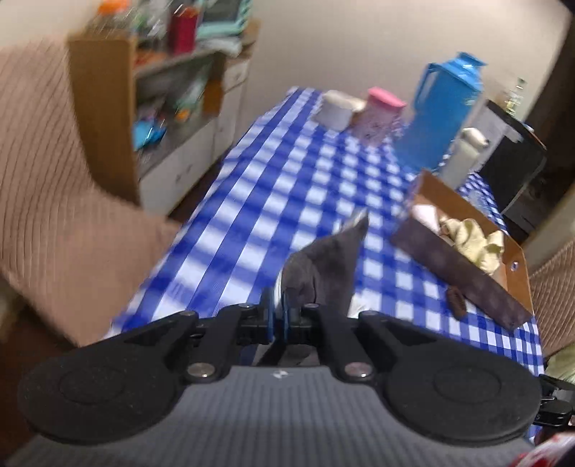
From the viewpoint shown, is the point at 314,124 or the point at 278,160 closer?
the point at 278,160

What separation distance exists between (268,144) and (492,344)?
1.888ft

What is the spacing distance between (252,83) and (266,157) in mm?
1094

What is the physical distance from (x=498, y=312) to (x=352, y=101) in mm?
593

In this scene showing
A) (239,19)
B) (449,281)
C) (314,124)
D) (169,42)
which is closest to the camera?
(449,281)

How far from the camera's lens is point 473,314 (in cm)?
36.4

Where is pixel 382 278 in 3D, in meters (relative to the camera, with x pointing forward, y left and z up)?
(0.364, -0.148, -0.073)

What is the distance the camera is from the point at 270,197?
41.5cm

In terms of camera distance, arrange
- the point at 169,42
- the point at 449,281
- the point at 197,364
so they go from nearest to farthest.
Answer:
the point at 197,364
the point at 449,281
the point at 169,42

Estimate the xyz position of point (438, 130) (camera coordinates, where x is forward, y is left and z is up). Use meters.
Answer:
(0.545, -0.387, 0.240)

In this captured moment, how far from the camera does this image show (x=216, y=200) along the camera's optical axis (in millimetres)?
380

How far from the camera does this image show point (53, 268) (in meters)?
0.523

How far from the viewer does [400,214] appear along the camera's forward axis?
453 millimetres

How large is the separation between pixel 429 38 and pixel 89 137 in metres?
1.455

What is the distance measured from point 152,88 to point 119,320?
3.265 feet

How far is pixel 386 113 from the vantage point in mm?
571

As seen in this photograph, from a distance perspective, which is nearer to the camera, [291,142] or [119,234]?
[291,142]

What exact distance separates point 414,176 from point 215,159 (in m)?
1.122

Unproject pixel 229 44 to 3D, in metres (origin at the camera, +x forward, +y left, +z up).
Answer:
(0.896, 0.210, 0.753)

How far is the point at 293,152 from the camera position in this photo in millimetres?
521

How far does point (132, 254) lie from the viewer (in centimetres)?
62.6

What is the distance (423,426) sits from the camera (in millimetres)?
36

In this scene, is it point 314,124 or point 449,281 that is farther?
point 314,124
